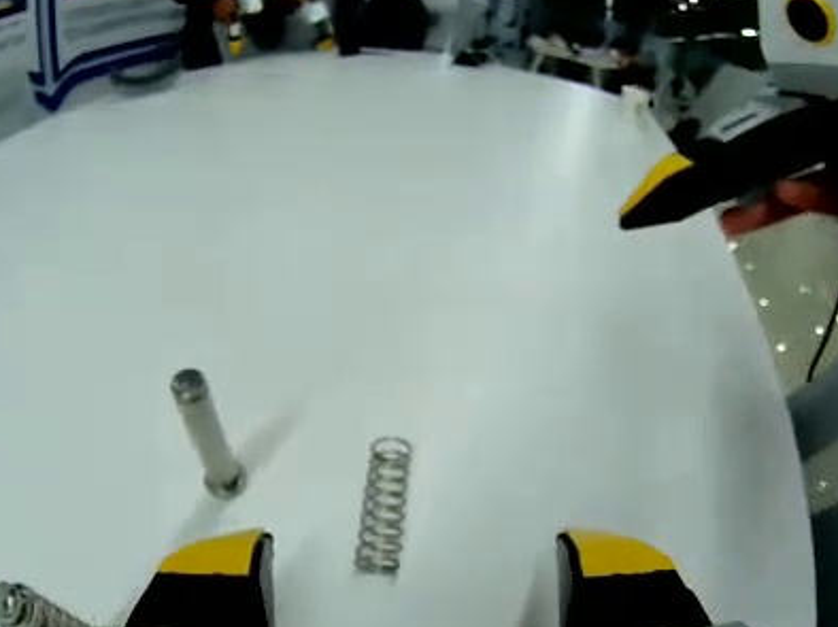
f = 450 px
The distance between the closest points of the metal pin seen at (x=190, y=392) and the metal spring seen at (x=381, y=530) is 5 cm.
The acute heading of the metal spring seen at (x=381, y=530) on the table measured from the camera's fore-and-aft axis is 2 deg.
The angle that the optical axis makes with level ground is 38 deg.
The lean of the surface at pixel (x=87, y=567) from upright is 90 deg.
